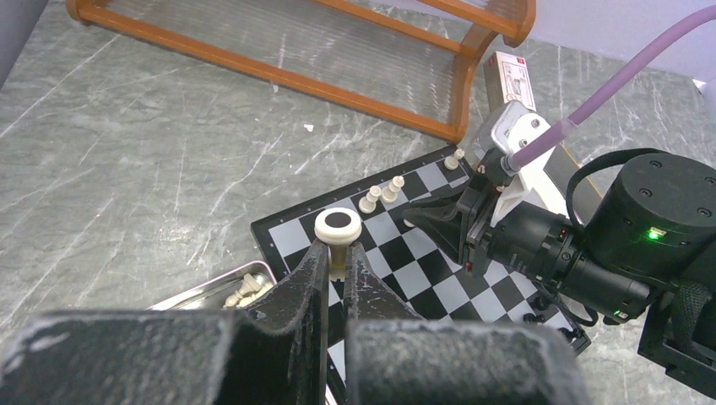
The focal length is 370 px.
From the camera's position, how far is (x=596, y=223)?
0.244 meters

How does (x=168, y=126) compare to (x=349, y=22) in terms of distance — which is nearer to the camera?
(x=168, y=126)

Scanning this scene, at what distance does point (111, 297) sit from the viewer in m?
0.322

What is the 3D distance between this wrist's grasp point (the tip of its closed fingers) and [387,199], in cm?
26.5

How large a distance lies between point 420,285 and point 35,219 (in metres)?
0.375

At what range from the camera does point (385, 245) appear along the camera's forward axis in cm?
39.3

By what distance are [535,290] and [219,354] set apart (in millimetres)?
450

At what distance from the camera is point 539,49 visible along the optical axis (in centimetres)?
65.3

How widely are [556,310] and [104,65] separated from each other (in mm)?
592

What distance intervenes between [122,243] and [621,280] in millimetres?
416

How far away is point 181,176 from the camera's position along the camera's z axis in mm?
385

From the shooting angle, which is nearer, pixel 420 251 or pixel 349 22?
pixel 420 251

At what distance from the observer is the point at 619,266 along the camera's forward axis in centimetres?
24.1

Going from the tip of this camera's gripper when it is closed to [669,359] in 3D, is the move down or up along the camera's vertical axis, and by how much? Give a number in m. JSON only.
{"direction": "down", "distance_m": 0.083}

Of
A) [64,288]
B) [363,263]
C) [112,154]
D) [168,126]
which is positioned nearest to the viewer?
[363,263]

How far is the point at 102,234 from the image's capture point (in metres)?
0.343

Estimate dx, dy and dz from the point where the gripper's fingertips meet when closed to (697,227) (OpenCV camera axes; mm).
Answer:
(188, -5, 44)

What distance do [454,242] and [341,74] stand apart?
0.957 ft

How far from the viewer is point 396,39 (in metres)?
0.559

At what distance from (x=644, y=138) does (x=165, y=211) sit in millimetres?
742

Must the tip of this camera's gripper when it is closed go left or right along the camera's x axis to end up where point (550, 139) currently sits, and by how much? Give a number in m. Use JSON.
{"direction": "right", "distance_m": 0.118}

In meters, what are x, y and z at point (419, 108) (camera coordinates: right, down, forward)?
(0.088, -0.136, 0.513)

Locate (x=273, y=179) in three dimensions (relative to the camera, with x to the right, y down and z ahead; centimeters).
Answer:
(-9.4, -2.9, 41.2)

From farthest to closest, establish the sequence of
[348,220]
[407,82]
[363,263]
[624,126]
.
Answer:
[624,126] → [407,82] → [348,220] → [363,263]

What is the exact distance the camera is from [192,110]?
0.422 meters

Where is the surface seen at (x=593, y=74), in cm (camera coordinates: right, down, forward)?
(43.4, -23.9, 66.2)

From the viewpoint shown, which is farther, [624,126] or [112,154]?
[624,126]
